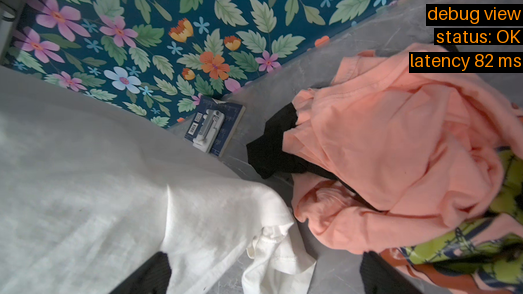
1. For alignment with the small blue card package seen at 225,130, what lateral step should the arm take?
3.5 inches to the left
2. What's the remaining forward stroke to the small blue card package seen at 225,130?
~15.0 inches
